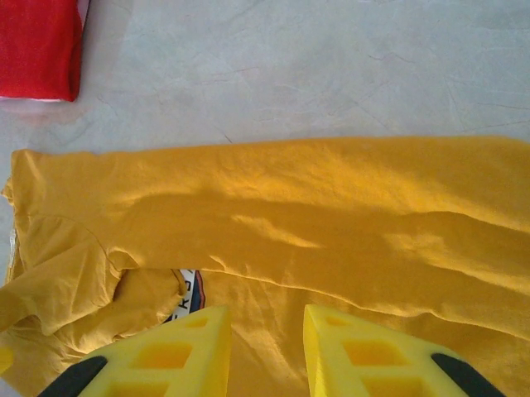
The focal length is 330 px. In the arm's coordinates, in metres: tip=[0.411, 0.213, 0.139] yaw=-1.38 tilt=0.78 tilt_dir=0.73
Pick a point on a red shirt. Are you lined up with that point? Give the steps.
Red shirt: pixel (37, 45)
Spot straight below the gripper: (356, 289)
Error right in the picture ≈ -0.317 m
Error up in the picture ≈ 0.254 m
Picture right, in the arm's axes = (cos(yaw), sin(yaw)) = (cos(-1.38), sin(-1.38)) = (0.190, -0.982)
Picture up, in the arm's axes = (-sin(yaw), cos(yaw)) = (0.982, 0.190)
Move = error right · picture right + error up · picture up = -0.317 · (0.190, -0.982) + 0.254 · (0.982, 0.190) = (0.189, 0.360) m
Goal = tip + move = (0.411, 0.213) + (0.189, 0.360) = (0.600, 0.573) m
Length of the move = √(0.189² + 0.360²) = 0.407 m
Lined up (within 0.02 m)? 0.407 ≥ 0.02, so no
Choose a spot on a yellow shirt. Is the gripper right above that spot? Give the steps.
Yellow shirt: pixel (332, 223)
Spot straight below the gripper: (356, 289)
Error right in the picture ≈ -0.012 m
Error up in the picture ≈ 0.041 m
Picture right, in the arm's axes = (cos(yaw), sin(yaw)) = (cos(-1.38), sin(-1.38)) = (0.190, -0.982)
Picture up, in the arm's axes = (-sin(yaw), cos(yaw)) = (0.982, 0.190)
Move = error right · picture right + error up · picture up = -0.012 · (0.190, -0.982) + 0.041 · (0.982, 0.190) = (0.038, 0.020) m
Goal = tip + move = (0.411, 0.213) + (0.038, 0.020) = (0.449, 0.233) m
Length of the move = √(0.038² + 0.020²) = 0.043 m
Lined up (within 0.02 m)? 0.043 ≥ 0.02, so no
